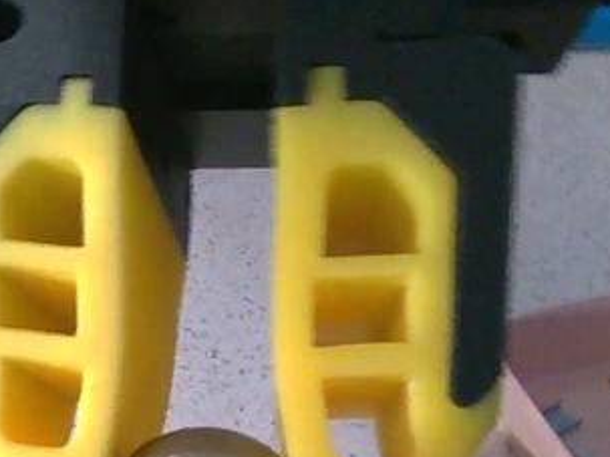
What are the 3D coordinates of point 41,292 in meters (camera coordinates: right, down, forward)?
(-0.033, 0.008, 0.094)

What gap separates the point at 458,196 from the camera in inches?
3.48

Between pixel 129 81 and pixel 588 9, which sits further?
pixel 588 9

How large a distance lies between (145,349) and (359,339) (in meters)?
0.028

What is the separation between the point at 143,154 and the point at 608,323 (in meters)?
0.335

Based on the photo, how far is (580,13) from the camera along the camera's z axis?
116 millimetres

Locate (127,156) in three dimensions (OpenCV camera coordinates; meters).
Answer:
(-0.020, -0.008, 0.091)

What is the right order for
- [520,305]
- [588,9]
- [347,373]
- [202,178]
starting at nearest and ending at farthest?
[347,373]
[588,9]
[520,305]
[202,178]

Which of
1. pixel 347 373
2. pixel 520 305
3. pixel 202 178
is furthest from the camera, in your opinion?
pixel 202 178

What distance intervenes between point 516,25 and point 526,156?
44.3 centimetres

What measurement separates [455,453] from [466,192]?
2.9 cm

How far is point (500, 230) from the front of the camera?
3.49 inches

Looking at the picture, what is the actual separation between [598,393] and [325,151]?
343 millimetres

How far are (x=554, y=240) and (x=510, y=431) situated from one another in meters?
0.157

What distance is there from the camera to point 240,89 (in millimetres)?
132

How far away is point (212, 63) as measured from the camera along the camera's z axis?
123 mm

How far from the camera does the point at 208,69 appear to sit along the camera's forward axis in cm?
12.5

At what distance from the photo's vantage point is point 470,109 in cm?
8.9

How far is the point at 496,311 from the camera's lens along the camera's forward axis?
3.49 inches

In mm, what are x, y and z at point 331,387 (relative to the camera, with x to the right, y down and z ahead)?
(3, 18, 90)

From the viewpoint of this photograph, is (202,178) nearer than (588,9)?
No

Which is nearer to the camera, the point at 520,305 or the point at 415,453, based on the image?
the point at 415,453

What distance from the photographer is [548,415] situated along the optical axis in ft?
1.232
